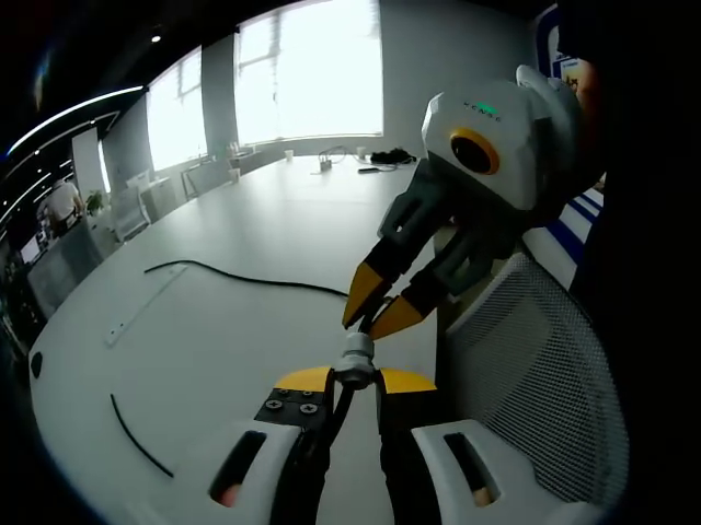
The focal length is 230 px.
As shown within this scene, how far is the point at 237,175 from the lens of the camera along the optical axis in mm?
1250

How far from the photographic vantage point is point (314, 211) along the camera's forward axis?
0.72 metres

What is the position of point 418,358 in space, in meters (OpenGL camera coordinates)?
(0.087, -0.125, -0.285)

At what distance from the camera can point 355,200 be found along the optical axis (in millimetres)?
797

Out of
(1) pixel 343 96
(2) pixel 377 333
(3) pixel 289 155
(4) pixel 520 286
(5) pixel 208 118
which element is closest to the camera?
(2) pixel 377 333

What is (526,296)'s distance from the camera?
0.20 meters

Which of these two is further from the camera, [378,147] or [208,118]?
[208,118]

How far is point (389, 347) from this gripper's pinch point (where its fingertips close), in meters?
0.20

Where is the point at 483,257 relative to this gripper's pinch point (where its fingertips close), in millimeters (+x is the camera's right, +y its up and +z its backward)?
(79, 63, -16)

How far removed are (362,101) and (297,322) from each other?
241.5cm

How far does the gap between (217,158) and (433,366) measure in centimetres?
361.8

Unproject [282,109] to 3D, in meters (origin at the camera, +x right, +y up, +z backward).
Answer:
(-0.850, 1.833, -2.194)

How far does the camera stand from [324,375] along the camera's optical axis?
101 mm

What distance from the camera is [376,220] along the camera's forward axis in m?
0.65

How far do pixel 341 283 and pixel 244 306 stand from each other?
0.590 ft

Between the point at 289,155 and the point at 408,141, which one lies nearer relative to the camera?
the point at 289,155

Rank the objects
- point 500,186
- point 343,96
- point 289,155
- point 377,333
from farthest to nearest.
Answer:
point 343,96, point 289,155, point 377,333, point 500,186

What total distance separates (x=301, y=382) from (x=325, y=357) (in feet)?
0.70

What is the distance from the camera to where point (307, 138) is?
7.385 ft

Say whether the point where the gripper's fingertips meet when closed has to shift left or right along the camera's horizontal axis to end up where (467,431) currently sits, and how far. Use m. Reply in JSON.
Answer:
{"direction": "right", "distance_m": 0.032}

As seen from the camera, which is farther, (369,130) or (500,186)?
(369,130)

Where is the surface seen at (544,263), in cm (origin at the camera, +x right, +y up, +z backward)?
(156.6, 1.7, -142.9)

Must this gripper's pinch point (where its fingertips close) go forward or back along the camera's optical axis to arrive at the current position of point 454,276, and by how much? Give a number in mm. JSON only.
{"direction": "forward", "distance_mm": 22}

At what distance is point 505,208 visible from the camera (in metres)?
0.11

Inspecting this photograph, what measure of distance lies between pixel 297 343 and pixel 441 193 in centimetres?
27.0

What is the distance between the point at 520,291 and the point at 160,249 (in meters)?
0.90

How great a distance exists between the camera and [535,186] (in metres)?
0.08
